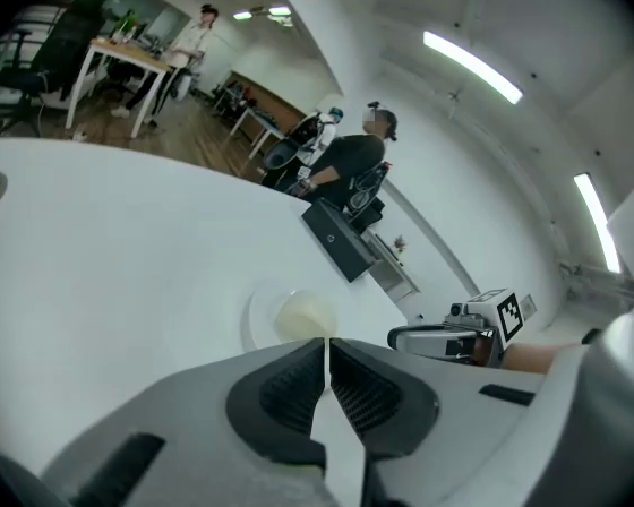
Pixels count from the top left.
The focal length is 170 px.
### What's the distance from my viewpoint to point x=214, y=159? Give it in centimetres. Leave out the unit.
202.3

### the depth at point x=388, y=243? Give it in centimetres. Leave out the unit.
255.7

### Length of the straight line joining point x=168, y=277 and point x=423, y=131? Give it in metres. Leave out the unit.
3.352

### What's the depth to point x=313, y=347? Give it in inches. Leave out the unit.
3.6

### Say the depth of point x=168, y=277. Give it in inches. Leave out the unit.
5.2

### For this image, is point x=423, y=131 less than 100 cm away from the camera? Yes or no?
no

